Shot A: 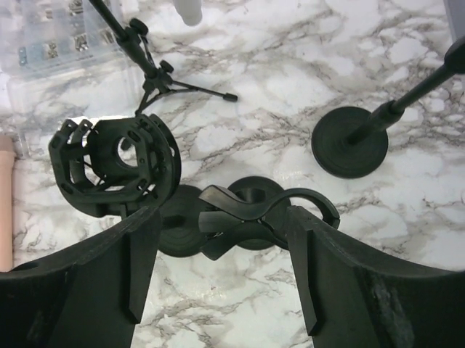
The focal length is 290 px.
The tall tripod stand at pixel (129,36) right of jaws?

No.

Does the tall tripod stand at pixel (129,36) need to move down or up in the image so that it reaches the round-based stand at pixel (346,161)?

Down.

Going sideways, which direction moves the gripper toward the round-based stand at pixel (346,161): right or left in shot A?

Right.

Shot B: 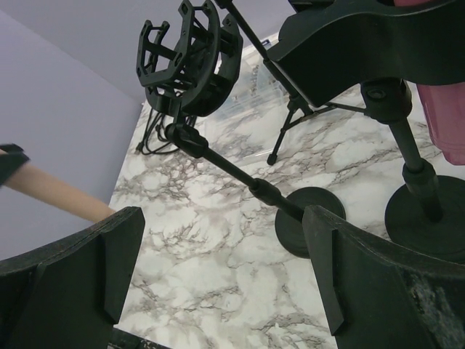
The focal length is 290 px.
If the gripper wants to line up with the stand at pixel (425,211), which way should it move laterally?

Right.

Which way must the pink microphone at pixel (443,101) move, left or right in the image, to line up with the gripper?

Left.

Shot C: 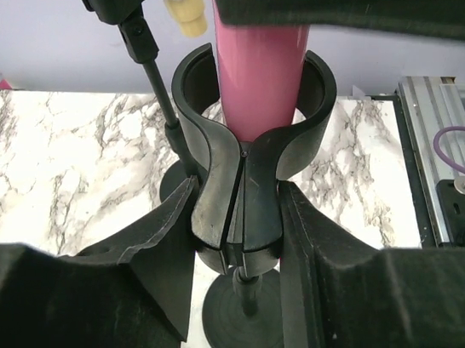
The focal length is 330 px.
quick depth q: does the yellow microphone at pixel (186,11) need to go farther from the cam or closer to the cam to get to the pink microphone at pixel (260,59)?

Closer.

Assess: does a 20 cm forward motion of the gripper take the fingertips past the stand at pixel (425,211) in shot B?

Yes.

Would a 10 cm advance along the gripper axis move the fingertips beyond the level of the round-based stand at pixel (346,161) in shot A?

No.

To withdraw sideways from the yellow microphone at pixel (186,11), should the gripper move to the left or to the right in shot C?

Right.

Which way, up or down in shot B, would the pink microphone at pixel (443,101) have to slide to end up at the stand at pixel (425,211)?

Down.

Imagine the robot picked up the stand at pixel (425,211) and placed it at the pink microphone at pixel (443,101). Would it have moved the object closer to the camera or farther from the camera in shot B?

Closer.

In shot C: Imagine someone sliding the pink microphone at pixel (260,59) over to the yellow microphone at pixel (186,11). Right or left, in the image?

Left.

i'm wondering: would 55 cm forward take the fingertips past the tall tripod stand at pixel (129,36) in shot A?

Yes.

